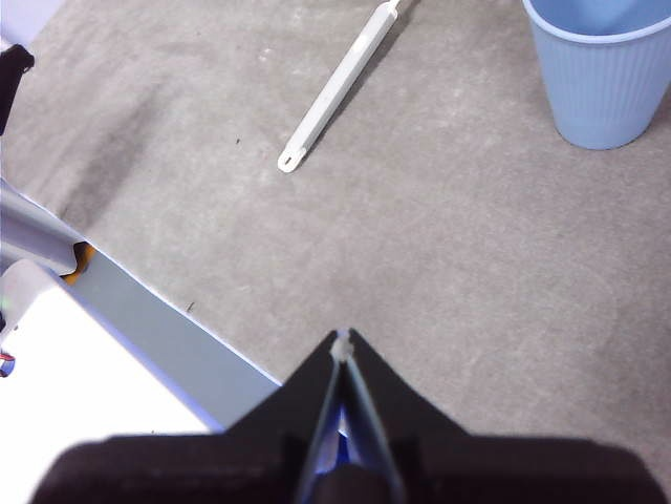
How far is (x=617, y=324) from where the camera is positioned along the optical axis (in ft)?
0.846

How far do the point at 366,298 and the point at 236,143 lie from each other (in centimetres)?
20.7

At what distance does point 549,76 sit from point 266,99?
0.864 ft

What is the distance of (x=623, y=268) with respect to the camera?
267 millimetres

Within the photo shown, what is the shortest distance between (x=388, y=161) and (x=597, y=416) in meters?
0.214

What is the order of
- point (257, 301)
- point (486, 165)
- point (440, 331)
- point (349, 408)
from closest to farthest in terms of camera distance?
point (349, 408) → point (440, 331) → point (486, 165) → point (257, 301)

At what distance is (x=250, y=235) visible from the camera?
0.387m

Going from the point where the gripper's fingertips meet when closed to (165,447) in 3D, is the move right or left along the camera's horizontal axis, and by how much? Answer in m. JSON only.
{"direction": "left", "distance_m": 0.021}

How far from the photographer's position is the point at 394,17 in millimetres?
395

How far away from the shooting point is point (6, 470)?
38.8cm

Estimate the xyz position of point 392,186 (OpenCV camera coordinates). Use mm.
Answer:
(36, -47, 349)

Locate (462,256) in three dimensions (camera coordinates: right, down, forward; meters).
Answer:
(0.077, 0.004, 0.307)

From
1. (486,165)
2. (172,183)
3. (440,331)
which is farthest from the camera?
(172,183)

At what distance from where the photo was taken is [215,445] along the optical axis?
5.6 centimetres

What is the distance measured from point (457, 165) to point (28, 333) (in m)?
0.406

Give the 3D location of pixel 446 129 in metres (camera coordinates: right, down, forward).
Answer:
(0.075, -0.089, 0.349)

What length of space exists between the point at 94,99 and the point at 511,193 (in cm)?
49.7

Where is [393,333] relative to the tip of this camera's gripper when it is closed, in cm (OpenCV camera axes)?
(3.2, 2.8, 17.3)

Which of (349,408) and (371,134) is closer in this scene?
(349,408)

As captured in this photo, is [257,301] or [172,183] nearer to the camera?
[257,301]

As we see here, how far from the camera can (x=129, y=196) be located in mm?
468

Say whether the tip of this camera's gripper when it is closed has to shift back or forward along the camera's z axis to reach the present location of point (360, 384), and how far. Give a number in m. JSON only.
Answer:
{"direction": "back", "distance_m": 0.036}

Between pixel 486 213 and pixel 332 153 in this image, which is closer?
pixel 486 213

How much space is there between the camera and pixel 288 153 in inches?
15.43

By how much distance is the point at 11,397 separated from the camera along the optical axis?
415mm

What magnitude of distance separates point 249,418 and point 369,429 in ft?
0.075

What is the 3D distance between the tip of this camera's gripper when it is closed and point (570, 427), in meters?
0.178
